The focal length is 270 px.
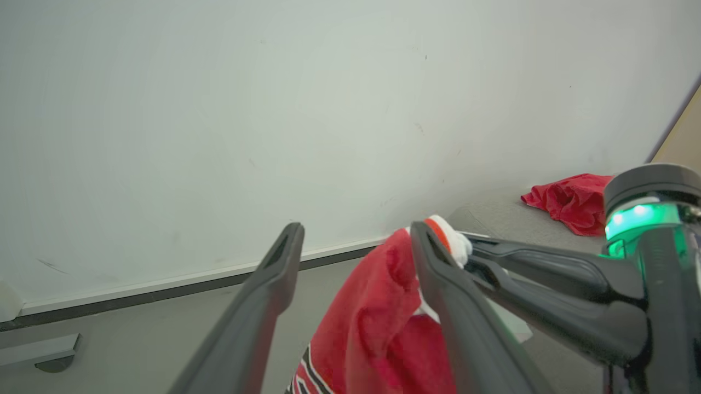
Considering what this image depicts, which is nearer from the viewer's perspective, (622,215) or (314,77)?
(622,215)

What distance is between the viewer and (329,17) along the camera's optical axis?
20.03 inches

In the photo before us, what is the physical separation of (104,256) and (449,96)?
93.8 centimetres

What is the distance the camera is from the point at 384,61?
0.590 metres

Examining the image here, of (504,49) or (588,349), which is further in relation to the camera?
(504,49)

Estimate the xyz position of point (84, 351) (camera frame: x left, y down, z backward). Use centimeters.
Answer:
(62.4, 33.3, -58.7)

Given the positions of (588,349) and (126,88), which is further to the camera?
(126,88)

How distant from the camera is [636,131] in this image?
1101 mm

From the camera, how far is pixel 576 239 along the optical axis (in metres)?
0.480

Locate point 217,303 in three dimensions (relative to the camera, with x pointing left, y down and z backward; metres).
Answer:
(0.366, 0.258, -0.726)

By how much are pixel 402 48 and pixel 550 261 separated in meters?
0.611

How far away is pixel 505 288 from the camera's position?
107 mm

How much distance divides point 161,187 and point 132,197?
6.3 centimetres

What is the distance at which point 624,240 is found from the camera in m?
0.133

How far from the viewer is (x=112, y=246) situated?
600 millimetres

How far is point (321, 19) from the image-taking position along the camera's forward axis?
506 millimetres

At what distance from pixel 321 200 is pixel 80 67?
0.531 m
